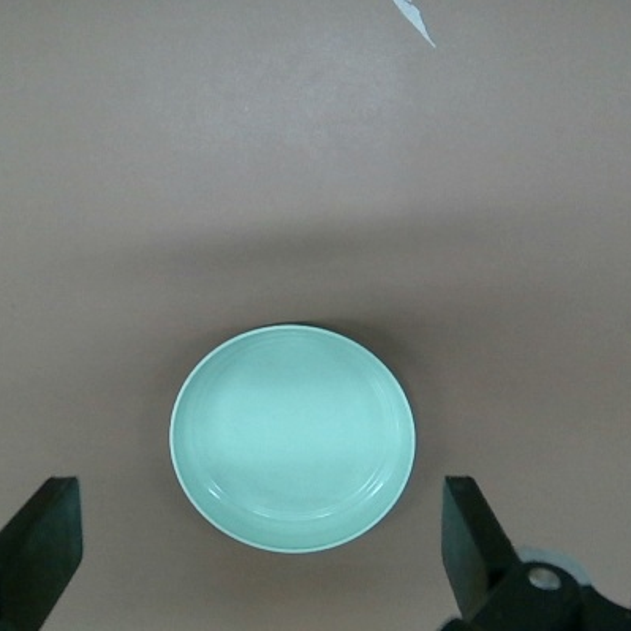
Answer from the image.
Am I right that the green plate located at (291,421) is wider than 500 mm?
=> no
